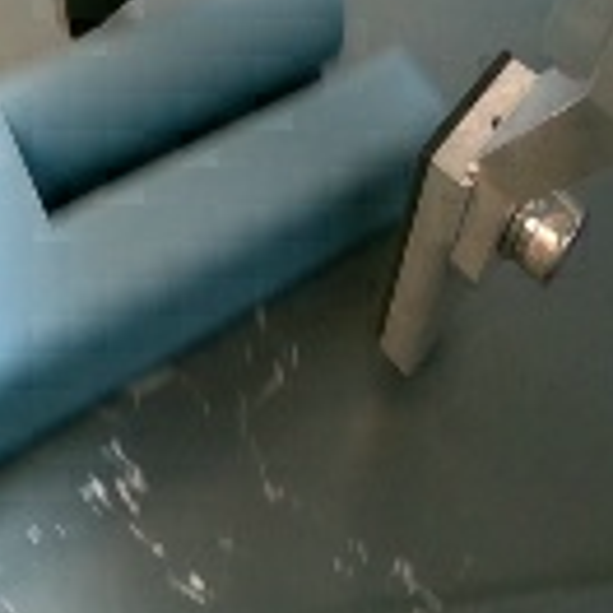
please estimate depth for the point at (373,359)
0.139 meters

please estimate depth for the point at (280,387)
0.133 meters

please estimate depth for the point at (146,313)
0.116 meters

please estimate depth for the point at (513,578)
0.124 meters

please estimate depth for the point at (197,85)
0.138 meters

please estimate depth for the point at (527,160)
0.104 meters

